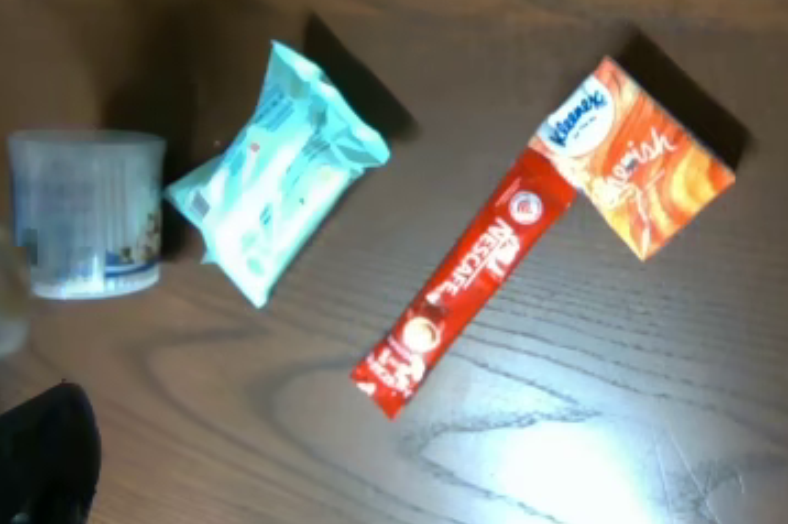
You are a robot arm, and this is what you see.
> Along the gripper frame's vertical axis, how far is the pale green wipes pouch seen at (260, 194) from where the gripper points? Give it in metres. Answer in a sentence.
The gripper's vertical error to the pale green wipes pouch seen at (260, 194), expressed in its own frame, is 0.088 m down.
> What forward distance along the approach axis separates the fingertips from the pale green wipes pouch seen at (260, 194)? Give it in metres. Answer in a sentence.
In the gripper's forward direction, the gap from the tips to the pale green wipes pouch seen at (260, 194) measures 0.259 m.
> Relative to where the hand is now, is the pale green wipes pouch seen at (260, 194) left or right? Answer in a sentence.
For alignment with the pale green wipes pouch seen at (260, 194), the direction of travel is left.
